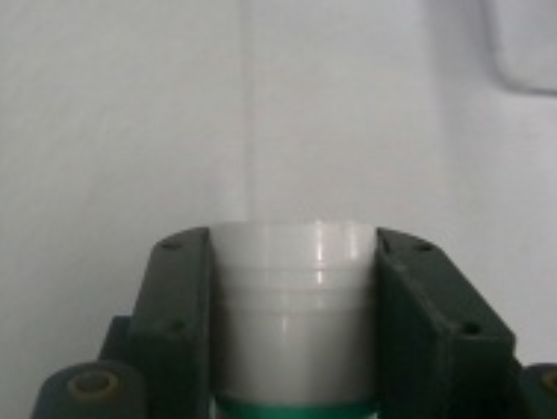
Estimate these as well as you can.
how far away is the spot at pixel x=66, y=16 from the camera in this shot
Depth: 15.6 centimeters.
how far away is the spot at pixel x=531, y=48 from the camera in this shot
Depth: 19.8 centimeters.
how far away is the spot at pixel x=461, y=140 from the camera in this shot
Depth: 18.5 centimeters.
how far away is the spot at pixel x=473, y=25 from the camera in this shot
Depth: 19.6 centimeters.
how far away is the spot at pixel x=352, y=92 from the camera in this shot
Depth: 17.7 centimeters.
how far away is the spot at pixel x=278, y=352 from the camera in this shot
Depth: 8.9 centimeters.
